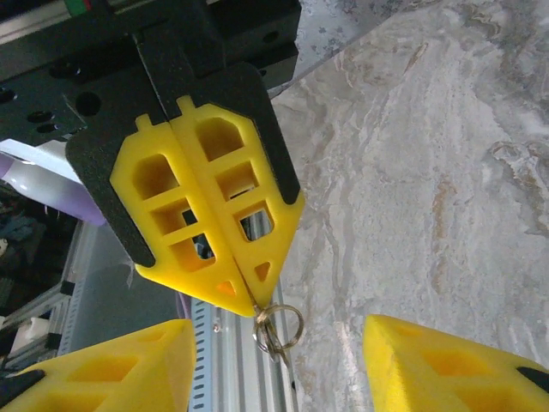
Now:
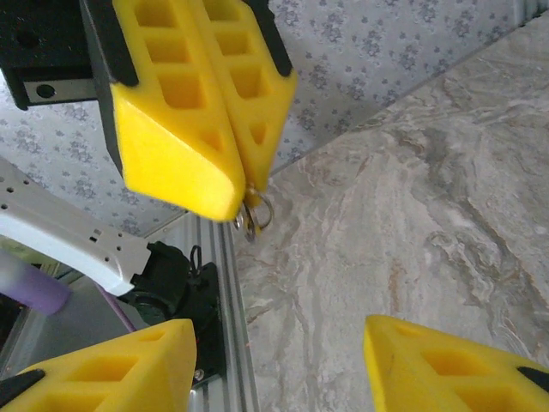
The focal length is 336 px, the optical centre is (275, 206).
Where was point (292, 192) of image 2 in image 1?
[326, 95]
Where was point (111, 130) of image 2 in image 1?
moved
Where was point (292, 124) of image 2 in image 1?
[328, 9]
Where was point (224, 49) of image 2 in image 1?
moved
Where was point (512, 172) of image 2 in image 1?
out of view
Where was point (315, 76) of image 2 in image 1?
out of view
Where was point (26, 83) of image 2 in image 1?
moved
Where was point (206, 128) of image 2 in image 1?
moved
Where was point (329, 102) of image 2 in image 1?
out of view
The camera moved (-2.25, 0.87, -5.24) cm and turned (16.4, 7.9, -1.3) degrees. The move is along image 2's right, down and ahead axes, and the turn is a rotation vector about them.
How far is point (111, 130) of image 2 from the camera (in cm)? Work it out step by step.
Same point in image 1: it moved, so can't triangulate
Depth by eye ≈ 9.0 cm
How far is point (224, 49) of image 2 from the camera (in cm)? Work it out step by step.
Same point in image 1: it moved, so can't triangulate
Depth by eye ≈ 9.5 cm
